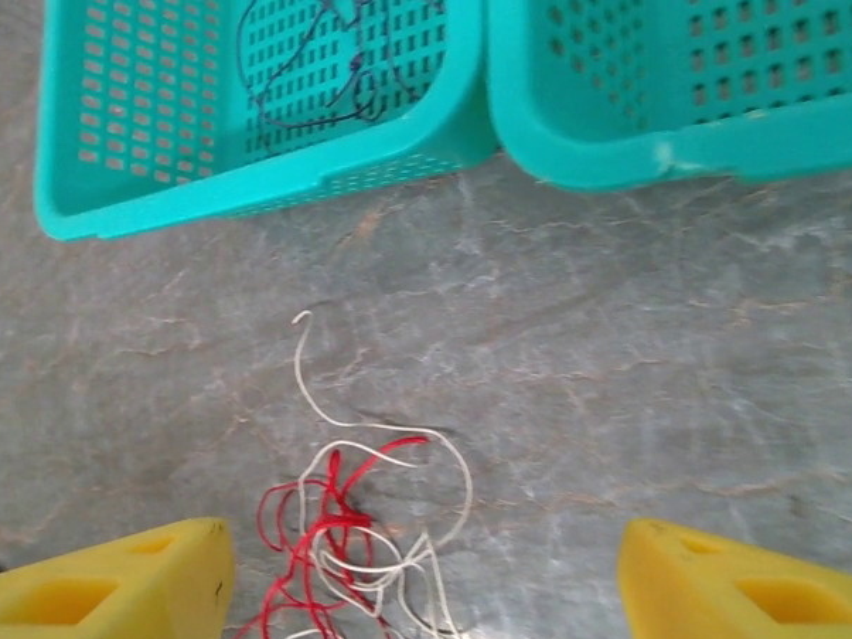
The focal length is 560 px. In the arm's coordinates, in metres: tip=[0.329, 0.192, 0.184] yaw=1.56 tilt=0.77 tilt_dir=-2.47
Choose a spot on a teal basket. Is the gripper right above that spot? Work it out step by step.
Teal basket: pixel (188, 109)
Spot straight below the gripper: (627, 457)
Gap right in the image ~ -0.251 m
Gap up in the image ~ 0.208 m
Image right, in the arm's axes = (cos(yaw), sin(yaw)) = (cos(1.56), sin(1.56)) = (0.011, 1.000)
Image up, in the arm's axes = (-sin(yaw), cos(yaw)) = (-1.000, 0.011)
Move = gap right * image right + gap up * image up = -0.251 * (0.011, 1.000) + 0.208 * (-1.000, 0.011) = (-0.211, -0.249) m
Goal = tip + move = (0.329, 0.192) + (-0.211, -0.249) = (0.118, -0.057) m
Length of the move = sqrt((-0.211)**2 + (-0.249)**2) = 0.326 m
Lined up (within 0.02 m)? 0.326 >= 0.02, so no
